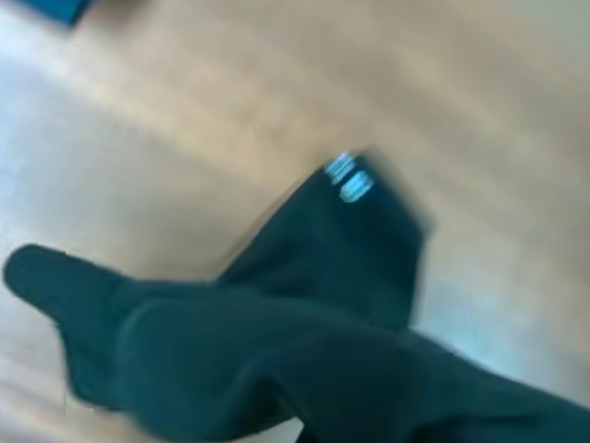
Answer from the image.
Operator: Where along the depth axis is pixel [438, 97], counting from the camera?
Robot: about 65.7 cm
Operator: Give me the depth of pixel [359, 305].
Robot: about 54.4 cm
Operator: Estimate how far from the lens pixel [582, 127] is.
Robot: about 76.5 cm
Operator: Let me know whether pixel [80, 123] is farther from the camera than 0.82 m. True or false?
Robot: false
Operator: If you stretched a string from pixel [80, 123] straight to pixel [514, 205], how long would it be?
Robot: about 49.1 cm
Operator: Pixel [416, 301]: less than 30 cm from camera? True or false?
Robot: false
